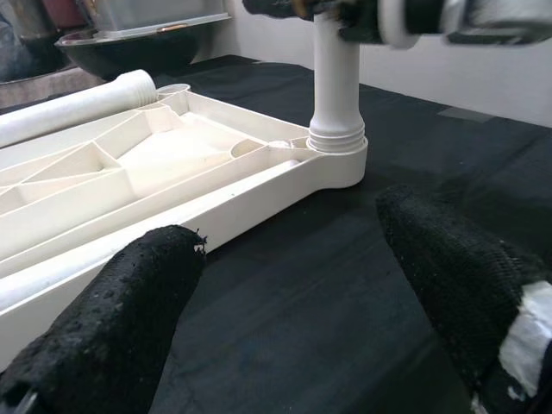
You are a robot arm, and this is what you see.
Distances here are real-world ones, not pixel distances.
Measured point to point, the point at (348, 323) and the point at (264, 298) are 4.8 centimetres apart.
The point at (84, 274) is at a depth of 17.2 centimetres.
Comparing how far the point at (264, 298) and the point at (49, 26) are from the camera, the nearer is the point at (264, 298).
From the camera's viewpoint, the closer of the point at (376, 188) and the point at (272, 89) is the point at (376, 188).
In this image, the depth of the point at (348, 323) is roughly 18.2 centimetres.
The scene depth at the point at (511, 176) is 27.6 centimetres.
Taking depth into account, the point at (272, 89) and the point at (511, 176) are 37.1 centimetres apart.
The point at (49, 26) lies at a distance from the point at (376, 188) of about 89.0 centimetres.
